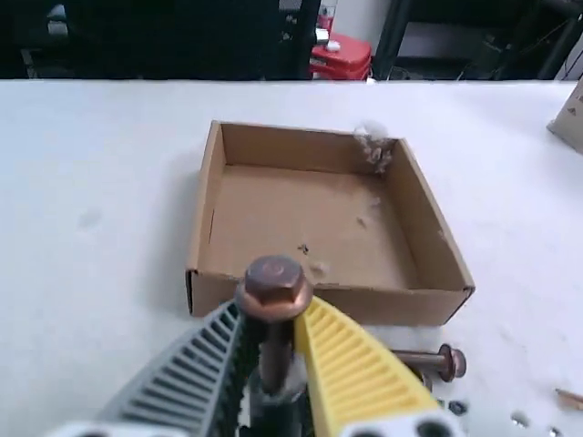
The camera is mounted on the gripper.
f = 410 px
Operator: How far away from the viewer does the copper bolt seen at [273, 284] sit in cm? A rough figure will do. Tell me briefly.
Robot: About 11 cm.
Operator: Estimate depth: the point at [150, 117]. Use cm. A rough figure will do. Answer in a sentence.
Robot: I'd estimate 40 cm.
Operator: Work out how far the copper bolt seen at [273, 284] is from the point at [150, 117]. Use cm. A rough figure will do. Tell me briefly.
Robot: ~34 cm
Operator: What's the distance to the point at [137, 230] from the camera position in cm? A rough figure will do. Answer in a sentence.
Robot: I'd say 29 cm.
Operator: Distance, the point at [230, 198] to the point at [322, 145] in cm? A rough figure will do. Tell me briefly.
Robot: Somewhere around 9 cm.
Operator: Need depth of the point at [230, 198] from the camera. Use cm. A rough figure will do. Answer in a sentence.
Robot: I'd estimate 32 cm.
